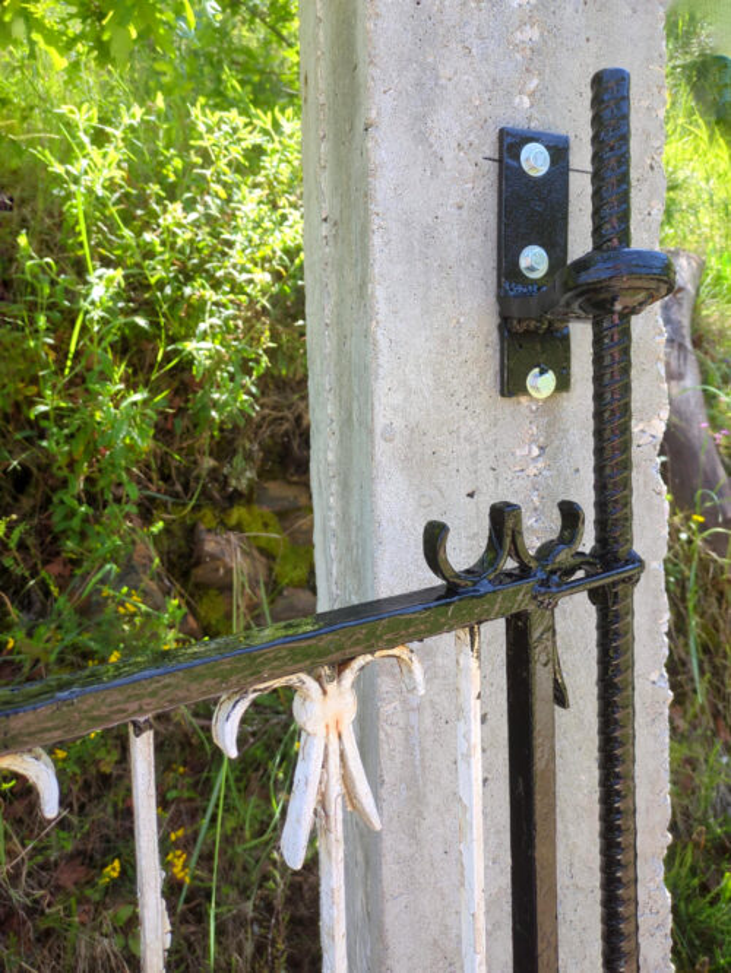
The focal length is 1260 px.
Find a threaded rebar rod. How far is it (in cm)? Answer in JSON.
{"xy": [614, 529], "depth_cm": 65.1}
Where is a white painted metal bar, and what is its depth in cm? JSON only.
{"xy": [470, 798], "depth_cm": 60.7}
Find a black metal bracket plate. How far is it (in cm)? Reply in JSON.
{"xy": [521, 231], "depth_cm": 74.8}
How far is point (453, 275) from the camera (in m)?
0.743
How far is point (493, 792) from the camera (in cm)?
78.5
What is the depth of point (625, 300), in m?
0.631
